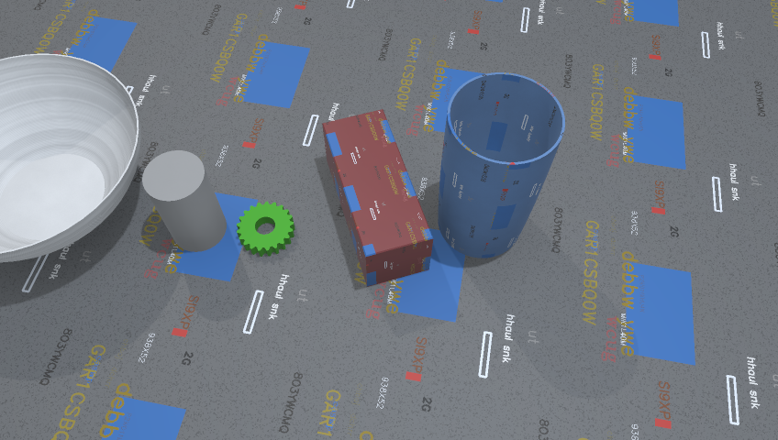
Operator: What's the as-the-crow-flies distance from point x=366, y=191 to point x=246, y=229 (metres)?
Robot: 0.10
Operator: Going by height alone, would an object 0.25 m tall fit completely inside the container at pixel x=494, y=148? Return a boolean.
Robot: false
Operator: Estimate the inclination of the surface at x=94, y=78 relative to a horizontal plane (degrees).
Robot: 71
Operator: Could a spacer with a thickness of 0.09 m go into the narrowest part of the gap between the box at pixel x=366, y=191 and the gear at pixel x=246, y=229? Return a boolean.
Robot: false
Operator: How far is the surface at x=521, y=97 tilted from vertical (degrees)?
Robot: 0
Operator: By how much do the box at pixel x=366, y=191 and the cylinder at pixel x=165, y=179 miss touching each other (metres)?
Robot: 0.09
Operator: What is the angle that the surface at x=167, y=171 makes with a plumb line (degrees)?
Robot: 90
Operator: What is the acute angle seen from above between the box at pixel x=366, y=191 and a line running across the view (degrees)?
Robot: 73
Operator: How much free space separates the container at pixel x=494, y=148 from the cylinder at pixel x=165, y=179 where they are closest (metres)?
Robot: 0.17
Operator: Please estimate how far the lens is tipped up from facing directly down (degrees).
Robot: 30
